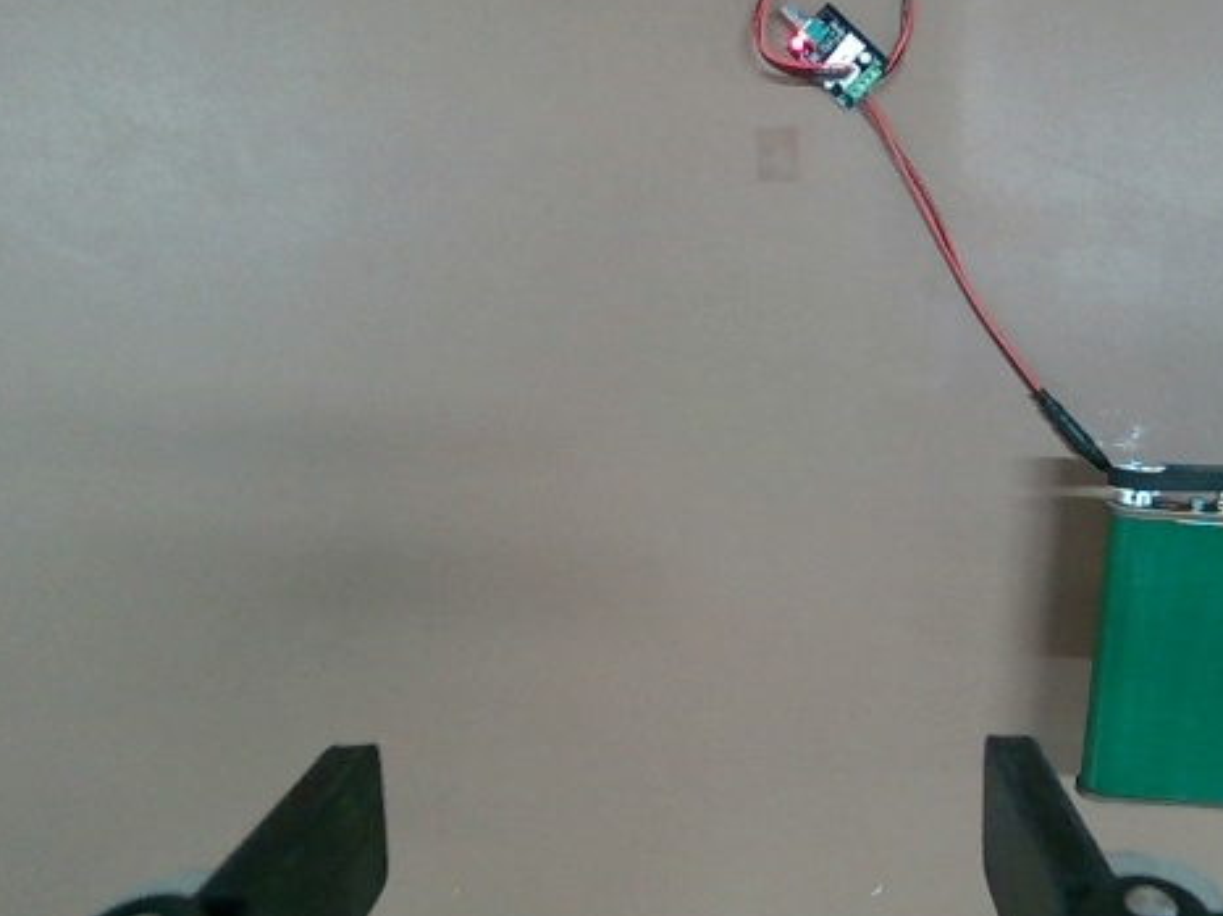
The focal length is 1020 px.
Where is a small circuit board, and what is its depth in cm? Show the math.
Pixel: (825, 40)
Edges: (801, 14), (869, 90)
Size in the image = √((869 - 801)² + (90 - 14)²) = 102 px
Physical size ≈ 5.6 cm
Depth = focal length × physical size / size in the image = 1020 × 5.6 / 102 = 56.0 cm
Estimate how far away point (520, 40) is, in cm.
55.9
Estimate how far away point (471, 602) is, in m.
0.587
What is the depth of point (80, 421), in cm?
57.3
